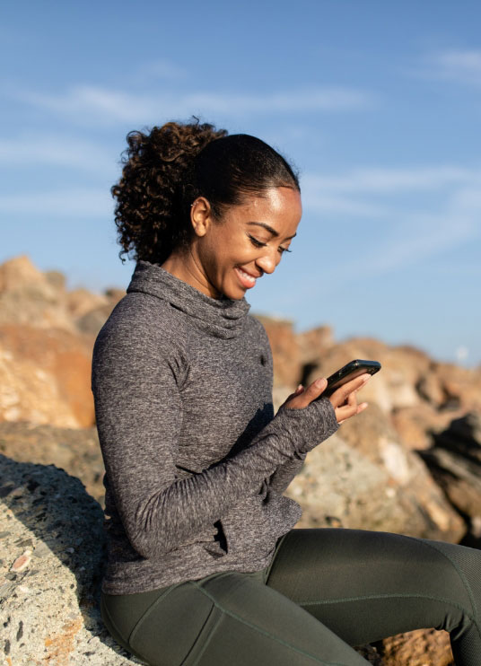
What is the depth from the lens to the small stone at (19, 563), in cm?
266.2
